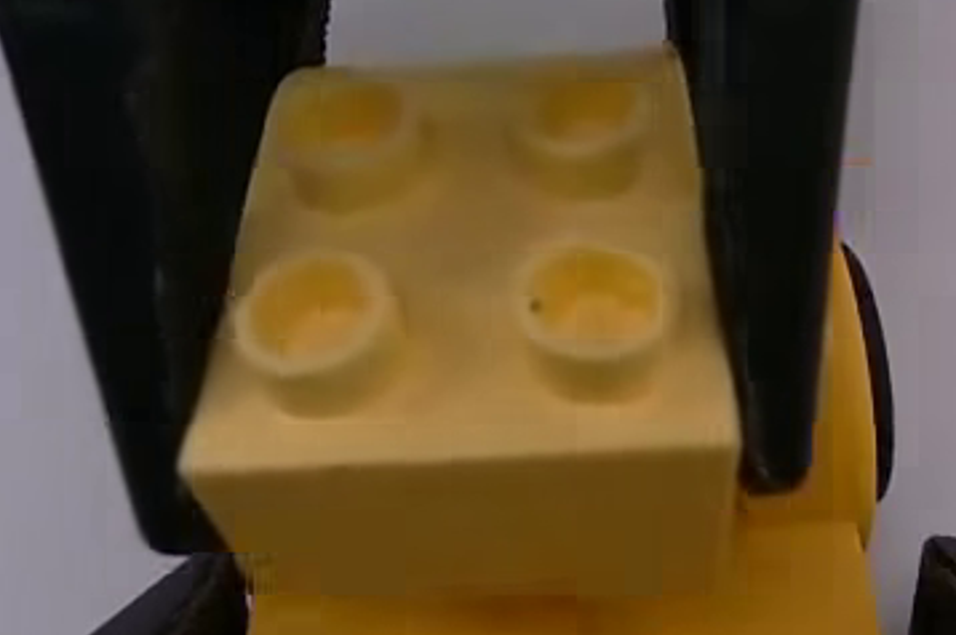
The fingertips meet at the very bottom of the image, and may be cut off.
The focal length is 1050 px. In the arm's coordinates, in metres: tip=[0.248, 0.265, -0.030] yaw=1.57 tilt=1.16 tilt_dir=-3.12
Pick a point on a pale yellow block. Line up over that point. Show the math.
Pale yellow block: pixel (471, 505)
Going straight down, the gripper lands at: (587, 606)
Gap right in the picture: about -0.005 m
Gap up in the picture: about -0.005 m, after correcting for the viewing angle (in raw pixels, the point is above the landing spot)
Picture right, in the arm's axes = (cos(yaw), sin(yaw)) = (cos(1.57), sin(1.57)) = (0.001, 1.000)
Picture up, in the arm's axes = (-sin(yaw), cos(yaw)) = (-1.000, 0.001)
Move = gap right * picture right + gap up * picture up = -0.005 * (0.001, 1.000) + (-0.005) * (-1.000, 0.001) = (0.005, -0.005) m
Target = tip + move = (0.248, 0.265) + (0.005, -0.005) = (0.253, 0.260) m
Distance to move = sqrt(0.005^2 + (-0.005)^2) = 0.007 m
Lined up before the move (within 0.02 m)? 0.007 < 0.02, so yes
